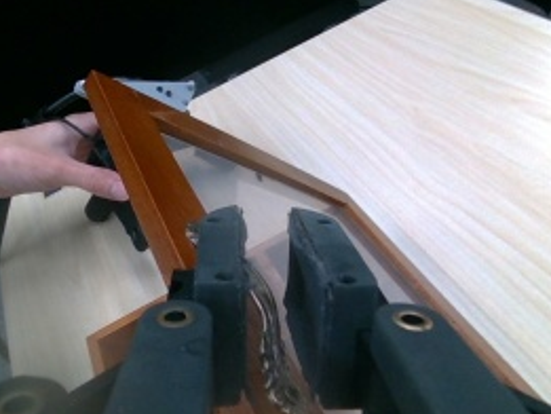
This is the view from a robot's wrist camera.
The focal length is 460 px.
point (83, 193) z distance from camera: 46.8 cm
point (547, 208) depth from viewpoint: 35.6 cm
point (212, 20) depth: 94.4 cm
